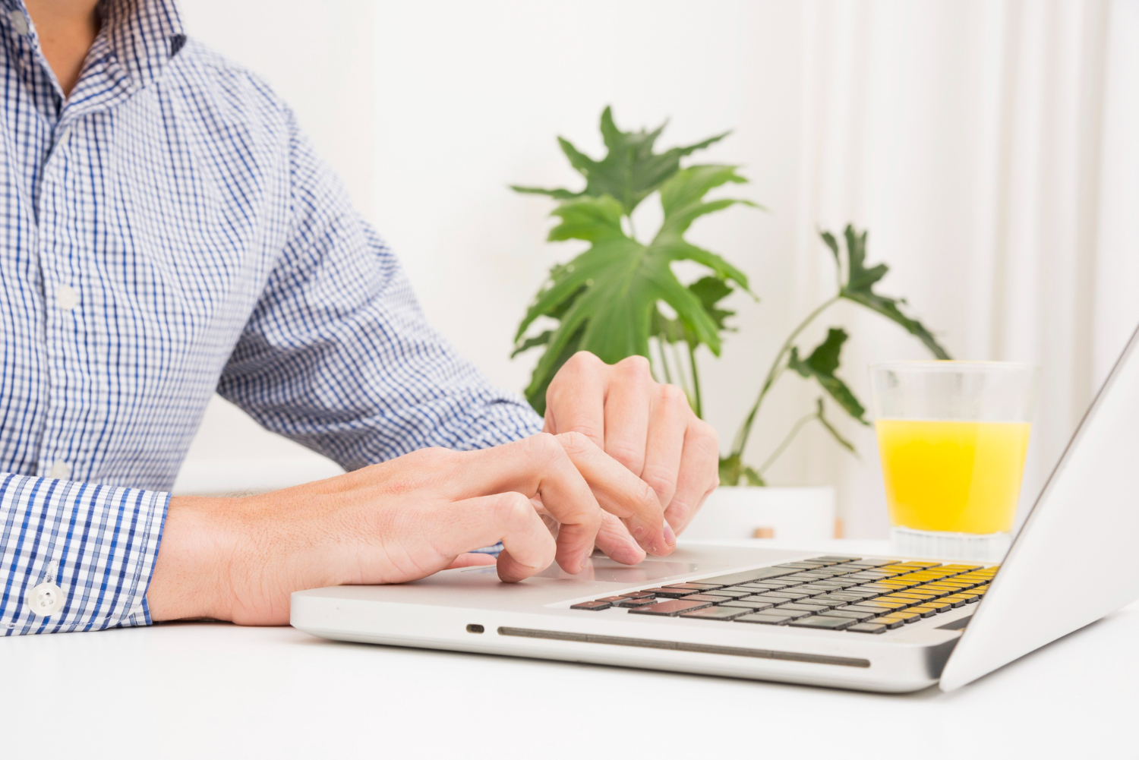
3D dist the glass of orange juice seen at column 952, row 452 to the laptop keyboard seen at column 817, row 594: 10.6 inches
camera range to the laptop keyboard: 23.5 inches
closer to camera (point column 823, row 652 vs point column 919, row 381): point column 823, row 652
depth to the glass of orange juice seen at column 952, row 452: 32.9 inches
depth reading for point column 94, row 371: 34.4 inches
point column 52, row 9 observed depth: 36.3 inches
